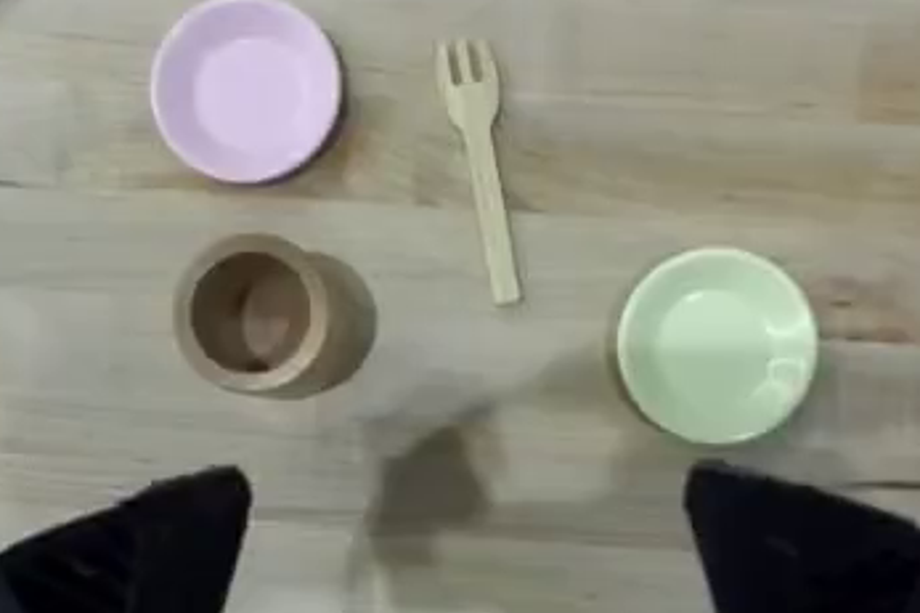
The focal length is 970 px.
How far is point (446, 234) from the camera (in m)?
0.406
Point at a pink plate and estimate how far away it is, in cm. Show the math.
Position in the image: (245, 62)
Edge pixels: (152, 88), (340, 88)
Span in pixels = 340 − 152 = 188 px
Actual span ≈ 7.7 cm
Depth = focal length × actual span ÷ span in pixels = 970 × 7.7 ÷ 188 = 39.7 cm
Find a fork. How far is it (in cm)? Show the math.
Position in the image: (467, 75)
Edge pixels: (464, 39), (488, 274)
Span in pixels = √((488 − 464)² + (274 − 39)²) = 236 px
Actual span ≈ 10.0 cm
Depth = focal length × actual span ÷ span in pixels = 970 × 10.0 ÷ 236 = 41.1 cm
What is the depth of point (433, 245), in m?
0.406
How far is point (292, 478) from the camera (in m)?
0.406
